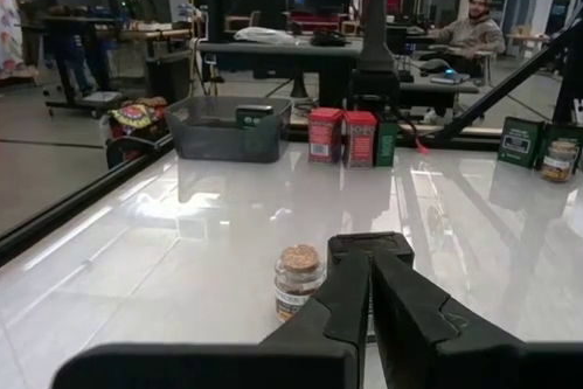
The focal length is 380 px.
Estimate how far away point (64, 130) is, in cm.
346.7
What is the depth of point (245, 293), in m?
0.342
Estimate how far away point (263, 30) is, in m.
1.176
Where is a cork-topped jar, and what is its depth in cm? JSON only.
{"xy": [299, 269], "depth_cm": 27.8}
